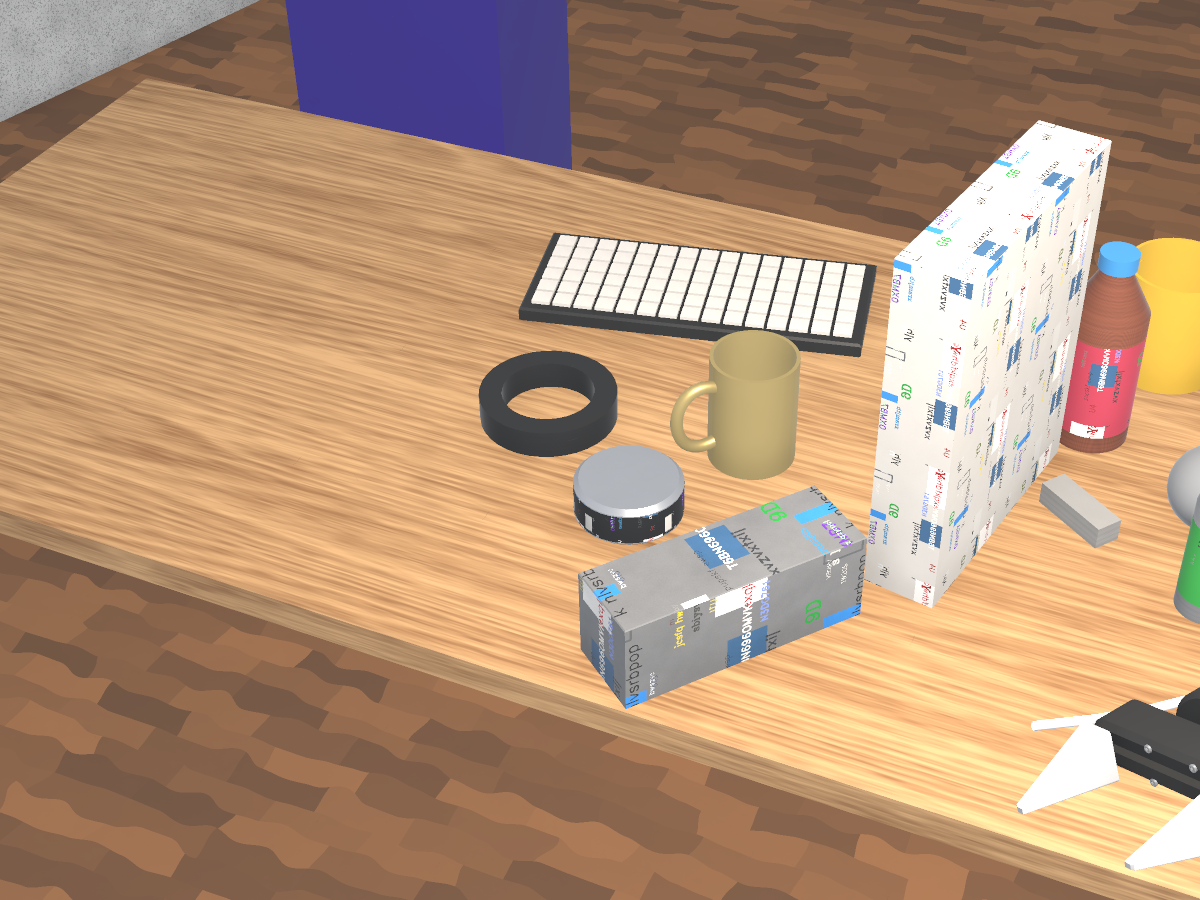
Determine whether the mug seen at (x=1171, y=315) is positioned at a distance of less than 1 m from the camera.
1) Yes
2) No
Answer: 2)
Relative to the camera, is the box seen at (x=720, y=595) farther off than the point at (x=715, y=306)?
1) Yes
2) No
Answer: 2)
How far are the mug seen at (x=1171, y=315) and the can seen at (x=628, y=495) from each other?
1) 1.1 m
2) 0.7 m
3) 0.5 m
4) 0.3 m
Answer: 3)
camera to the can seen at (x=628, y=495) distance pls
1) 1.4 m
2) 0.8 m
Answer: 1)
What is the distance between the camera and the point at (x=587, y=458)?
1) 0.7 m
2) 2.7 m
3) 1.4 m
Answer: 3)
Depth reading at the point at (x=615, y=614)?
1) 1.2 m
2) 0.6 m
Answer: 1)
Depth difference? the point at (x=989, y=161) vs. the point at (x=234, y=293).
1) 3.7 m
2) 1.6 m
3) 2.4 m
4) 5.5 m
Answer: 2)
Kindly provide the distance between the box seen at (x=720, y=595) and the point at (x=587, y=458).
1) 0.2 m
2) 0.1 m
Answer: 1)
